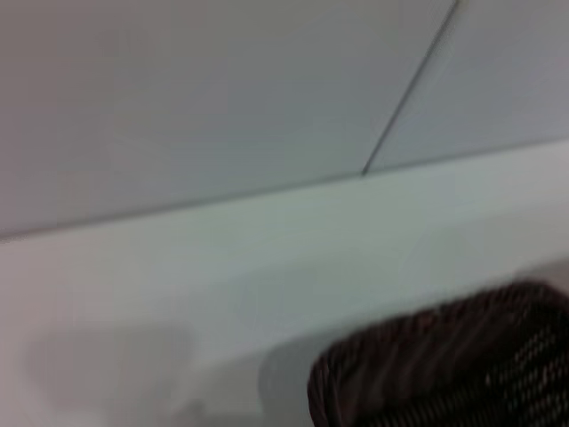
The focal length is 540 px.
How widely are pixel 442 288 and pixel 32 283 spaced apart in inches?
12.88

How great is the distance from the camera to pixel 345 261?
0.456 meters

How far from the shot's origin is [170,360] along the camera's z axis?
380 mm

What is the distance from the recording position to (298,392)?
38.5 cm

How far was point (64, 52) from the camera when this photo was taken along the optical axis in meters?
0.291

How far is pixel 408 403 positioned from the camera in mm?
396

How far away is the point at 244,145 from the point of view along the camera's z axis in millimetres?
418

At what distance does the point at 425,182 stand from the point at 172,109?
278 millimetres

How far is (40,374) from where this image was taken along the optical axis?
362 mm

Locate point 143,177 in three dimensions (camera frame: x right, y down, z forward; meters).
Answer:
(-0.101, -0.029, 0.406)

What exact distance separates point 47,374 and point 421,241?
0.319 meters

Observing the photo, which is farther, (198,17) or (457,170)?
(457,170)

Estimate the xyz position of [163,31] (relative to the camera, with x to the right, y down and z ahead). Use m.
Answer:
(-0.064, -0.102, 0.302)

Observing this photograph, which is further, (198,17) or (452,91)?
(452,91)

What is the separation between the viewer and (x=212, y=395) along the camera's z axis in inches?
14.66

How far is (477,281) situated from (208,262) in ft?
0.779

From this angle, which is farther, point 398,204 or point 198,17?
point 398,204
